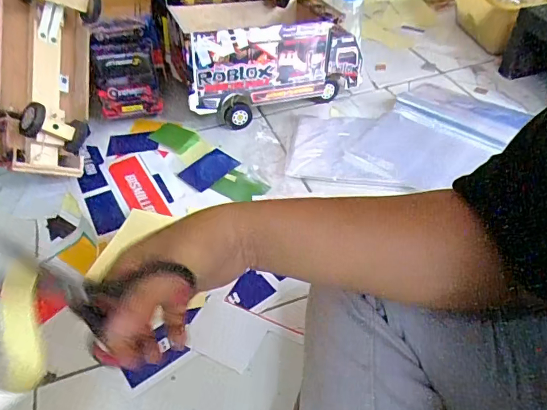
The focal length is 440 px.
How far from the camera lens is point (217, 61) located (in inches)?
27.07

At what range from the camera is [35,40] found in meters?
0.67

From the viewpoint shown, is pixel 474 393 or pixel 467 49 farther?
pixel 467 49

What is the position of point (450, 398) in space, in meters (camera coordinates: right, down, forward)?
(0.135, 0.148, 0.336)

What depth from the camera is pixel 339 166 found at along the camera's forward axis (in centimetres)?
72.4

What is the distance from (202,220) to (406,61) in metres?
0.81

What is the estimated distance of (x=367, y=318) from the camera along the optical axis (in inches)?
13.54

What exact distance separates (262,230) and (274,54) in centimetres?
50.4

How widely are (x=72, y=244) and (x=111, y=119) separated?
269 millimetres

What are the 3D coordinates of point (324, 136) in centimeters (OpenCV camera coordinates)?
(8.9, -11.9, 77.0)

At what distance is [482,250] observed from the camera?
321 mm

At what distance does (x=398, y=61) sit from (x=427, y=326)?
0.76 meters

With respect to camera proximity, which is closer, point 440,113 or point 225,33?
point 225,33

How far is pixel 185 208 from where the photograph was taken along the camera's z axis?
67.1 centimetres

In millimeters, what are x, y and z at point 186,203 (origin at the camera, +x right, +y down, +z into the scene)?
(-133, -2, 680)

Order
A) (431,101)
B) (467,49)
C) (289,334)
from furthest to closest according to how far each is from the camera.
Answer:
(467,49) → (431,101) → (289,334)

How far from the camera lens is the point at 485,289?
328 mm

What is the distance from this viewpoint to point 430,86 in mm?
899

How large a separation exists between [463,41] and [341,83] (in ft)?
1.36

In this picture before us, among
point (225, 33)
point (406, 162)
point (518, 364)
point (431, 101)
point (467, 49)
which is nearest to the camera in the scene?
point (518, 364)

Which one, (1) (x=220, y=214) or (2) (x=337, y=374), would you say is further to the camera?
(2) (x=337, y=374)

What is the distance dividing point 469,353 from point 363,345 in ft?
0.27

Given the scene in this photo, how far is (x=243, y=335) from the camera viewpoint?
0.52 metres
